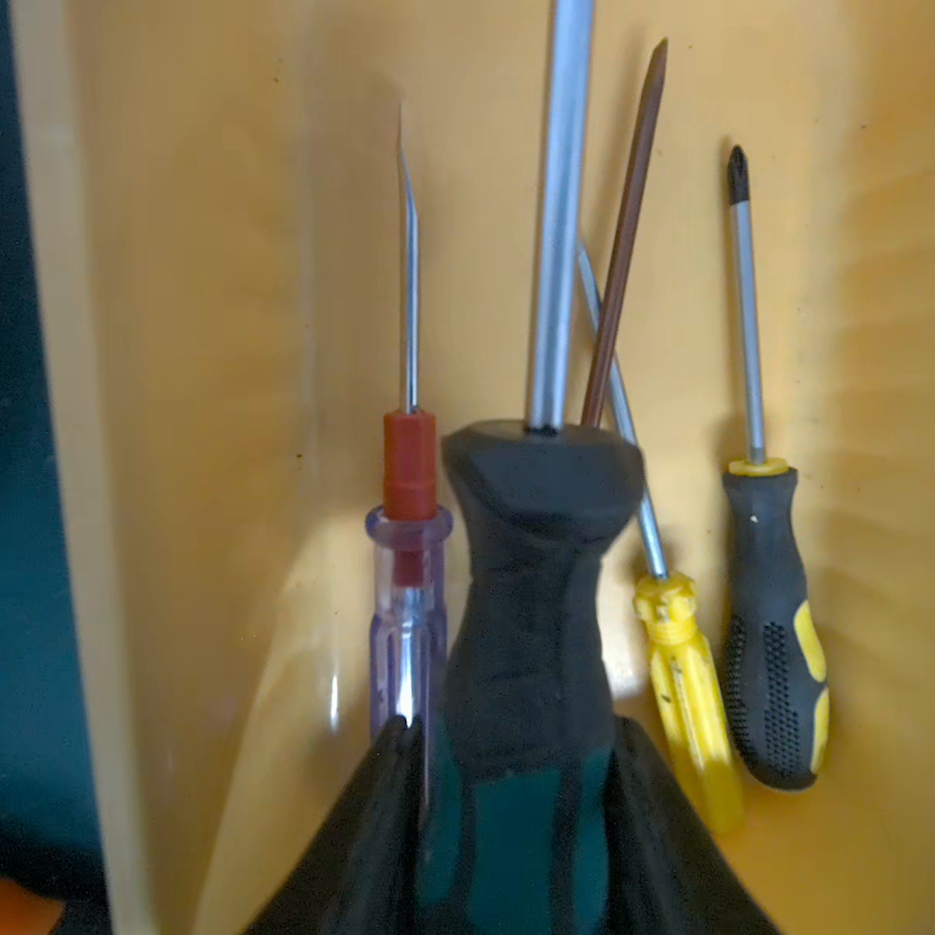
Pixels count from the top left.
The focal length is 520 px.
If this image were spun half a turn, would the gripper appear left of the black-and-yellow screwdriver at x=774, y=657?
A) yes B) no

B

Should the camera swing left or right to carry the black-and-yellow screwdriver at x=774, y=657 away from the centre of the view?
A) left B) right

A

